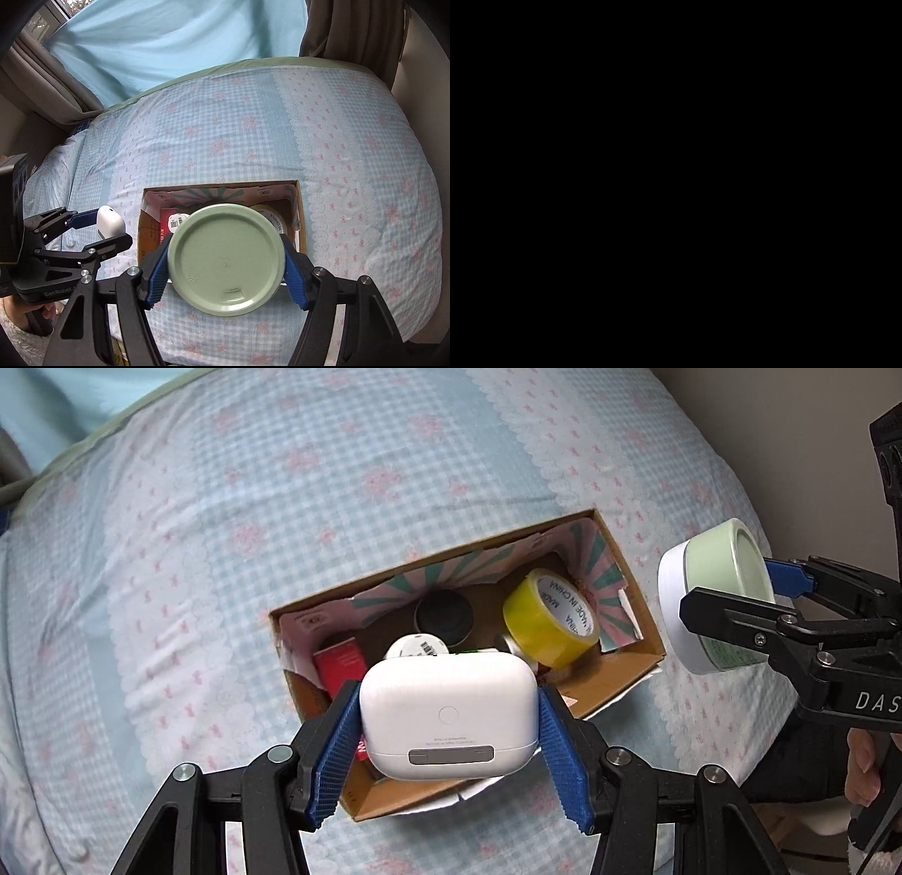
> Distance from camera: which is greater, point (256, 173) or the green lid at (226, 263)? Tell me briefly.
Probably point (256, 173).
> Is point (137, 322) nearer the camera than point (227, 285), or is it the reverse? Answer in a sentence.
Pretty sure it's point (137, 322).
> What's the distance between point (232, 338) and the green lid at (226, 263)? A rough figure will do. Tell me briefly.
Somewhere around 34 cm.
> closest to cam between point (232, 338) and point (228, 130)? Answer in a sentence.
It looks like point (232, 338) is nearer.
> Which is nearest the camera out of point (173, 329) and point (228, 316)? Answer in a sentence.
That would be point (228, 316).
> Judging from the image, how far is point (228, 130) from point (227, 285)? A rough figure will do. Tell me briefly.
roughly 42 cm
